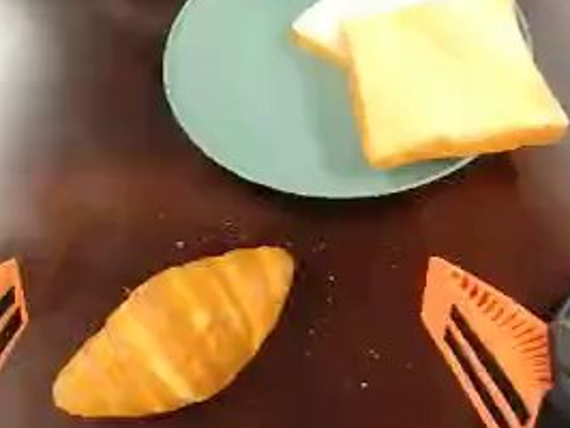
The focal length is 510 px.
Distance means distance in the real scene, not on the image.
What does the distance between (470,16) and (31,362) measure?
350 millimetres

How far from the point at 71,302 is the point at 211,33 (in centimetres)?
22.7

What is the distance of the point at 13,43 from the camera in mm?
420

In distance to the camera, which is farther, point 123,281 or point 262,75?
point 262,75

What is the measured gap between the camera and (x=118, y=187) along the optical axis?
1.146 ft

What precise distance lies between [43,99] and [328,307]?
0.907 feet

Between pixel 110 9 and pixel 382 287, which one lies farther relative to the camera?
pixel 110 9

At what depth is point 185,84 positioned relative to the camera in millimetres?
368

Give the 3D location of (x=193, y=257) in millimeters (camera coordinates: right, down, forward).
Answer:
(-58, 27, 324)

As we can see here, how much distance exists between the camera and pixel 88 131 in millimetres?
373

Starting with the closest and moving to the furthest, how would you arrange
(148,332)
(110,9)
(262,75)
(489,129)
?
(148,332) → (489,129) → (262,75) → (110,9)

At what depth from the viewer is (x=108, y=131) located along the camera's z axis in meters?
0.372

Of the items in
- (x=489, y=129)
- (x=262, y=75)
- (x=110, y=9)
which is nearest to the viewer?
(x=489, y=129)

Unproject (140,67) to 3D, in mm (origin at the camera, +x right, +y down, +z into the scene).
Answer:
(-117, -120, 398)

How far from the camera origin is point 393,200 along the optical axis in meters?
0.334

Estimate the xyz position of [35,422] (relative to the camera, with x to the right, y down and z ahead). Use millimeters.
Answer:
(-140, 117, 283)

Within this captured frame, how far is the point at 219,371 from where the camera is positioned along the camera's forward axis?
265mm

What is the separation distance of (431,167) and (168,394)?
200 mm

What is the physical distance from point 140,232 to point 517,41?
0.878ft

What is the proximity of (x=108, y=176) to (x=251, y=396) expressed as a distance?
178mm

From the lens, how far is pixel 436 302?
186mm

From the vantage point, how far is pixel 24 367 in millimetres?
297

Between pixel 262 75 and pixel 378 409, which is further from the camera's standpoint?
pixel 262 75
